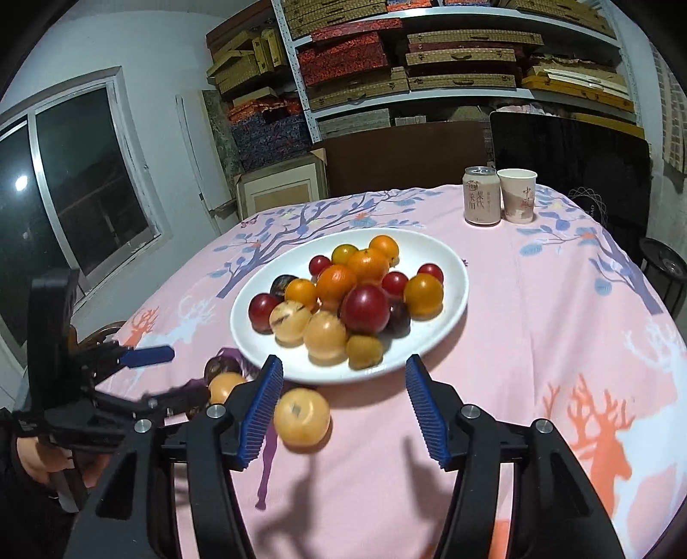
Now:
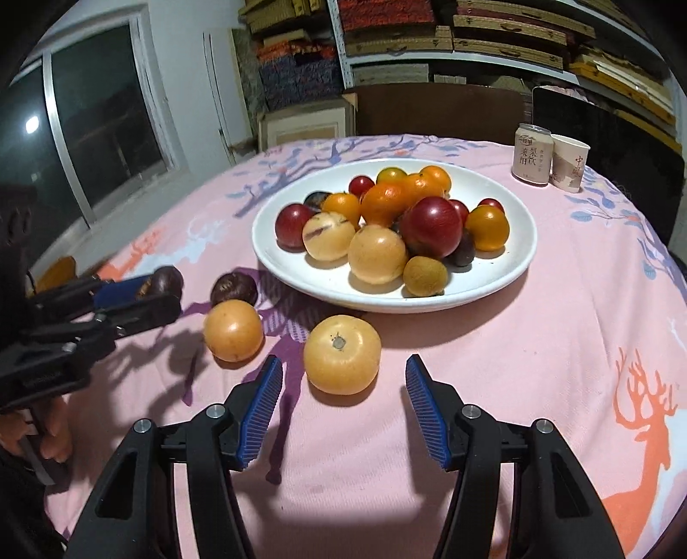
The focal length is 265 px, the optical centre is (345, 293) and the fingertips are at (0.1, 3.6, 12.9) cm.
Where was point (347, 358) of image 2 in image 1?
[302, 421]
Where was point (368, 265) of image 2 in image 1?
[318, 346]
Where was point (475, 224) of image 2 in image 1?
[409, 295]
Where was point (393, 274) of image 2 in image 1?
[339, 351]
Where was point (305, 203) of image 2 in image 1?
[272, 289]
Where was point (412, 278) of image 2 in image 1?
[352, 354]
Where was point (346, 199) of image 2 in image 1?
[303, 285]
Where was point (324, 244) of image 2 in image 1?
[287, 329]
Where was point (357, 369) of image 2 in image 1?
[311, 428]
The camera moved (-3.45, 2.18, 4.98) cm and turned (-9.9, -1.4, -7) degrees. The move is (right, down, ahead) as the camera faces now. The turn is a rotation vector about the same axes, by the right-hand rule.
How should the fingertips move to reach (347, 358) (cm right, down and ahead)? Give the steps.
Match in image 1: (302, 421)
Lens distortion: too large to triangulate
Depth by eye ≈ 12.5 cm
Right of the camera = (x - centre x) × depth / focal length = (347 - 345) × 12.5 / 265 = 0.1 cm
Down from the camera = (y - centre y) × depth / focal length = (358 - 293) × 12.5 / 265 = 3.1 cm
Offset = (right, down, depth) - fingertips = (0.1, 3.1, 12.5) - (0.1, 3.6, 12.9) = (0.0, -0.5, -0.4) cm
Would closing now pinch that exact spot? yes
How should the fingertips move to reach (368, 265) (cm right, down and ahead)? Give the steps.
Match in image 1: (318, 346)
Lens distortion: small
Corrected for the turn = (318, 346) rotated by (9.9, 1.4, 7) degrees = (322, 296)
Parallax in x = 322 - 368 = -46 px
Pixels from centre = 322 - 345 = -23 px
Depth = (focal length × move right - pixels from centre × move ahead) / parallax = (265 × (-3.45) - (-23) × 4.98) / (-46) = (-914.25 - (-114.54)) / (-46) = -799.71 / (-46) = 17.4 cm
Right of the camera = (x - centre x) × depth / focal length = (368 - 345) × 17.4 / 265 = 1.5 cm
Down from the camera = (y - centre y) × depth / focal length = (265 - 293) × 17.4 / 265 = -1.8 cm
Offset = (right, down, depth) - fingertips = (1.5, -1.8, 17.4) - (0.1, 3.6, 12.9) = (1.4, -5.4, 4.5) cm
Would closing now pinch that exact spot? no
